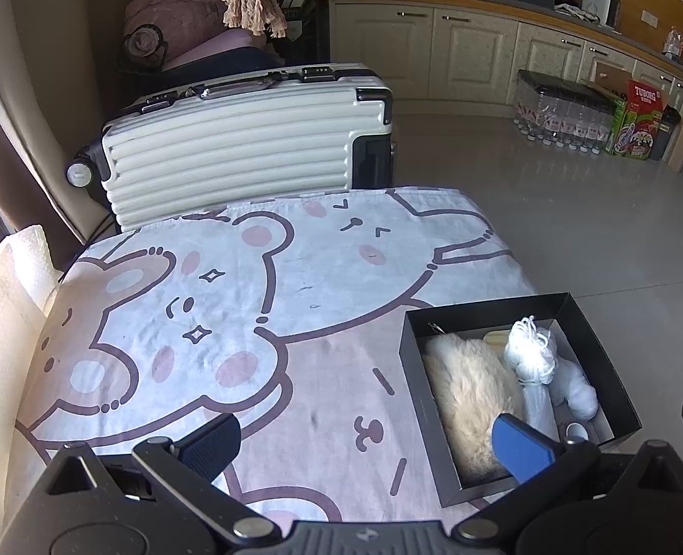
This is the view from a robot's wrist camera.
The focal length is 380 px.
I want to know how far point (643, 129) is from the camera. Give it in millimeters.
1193
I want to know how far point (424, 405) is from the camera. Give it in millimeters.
314
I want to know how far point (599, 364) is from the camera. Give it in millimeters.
320
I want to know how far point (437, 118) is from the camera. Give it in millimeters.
1382
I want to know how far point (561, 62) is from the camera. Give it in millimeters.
1233
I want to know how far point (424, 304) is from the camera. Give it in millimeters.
453
